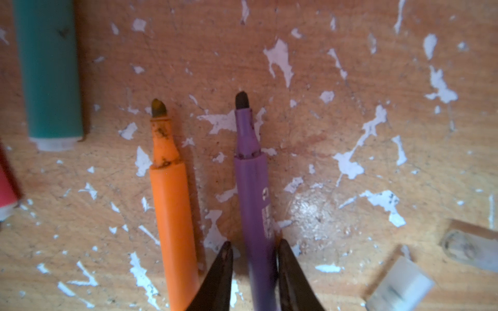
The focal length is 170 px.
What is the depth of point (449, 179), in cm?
9.4
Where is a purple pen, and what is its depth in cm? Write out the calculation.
Location: (251, 166)
Edge pixels: (239, 203), (270, 200)
Size in the image = sqrt((270 - 239)^2 + (203 - 200)^2) = 31 px
Actual size: about 1.4 cm
Distance = focal length * actual size / size in the image = 170 * 1.4 / 31 = 7.7 cm
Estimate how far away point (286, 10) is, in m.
0.076
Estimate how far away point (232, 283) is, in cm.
10.1
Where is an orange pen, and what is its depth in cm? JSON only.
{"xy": [168, 171], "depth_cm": 7.4}
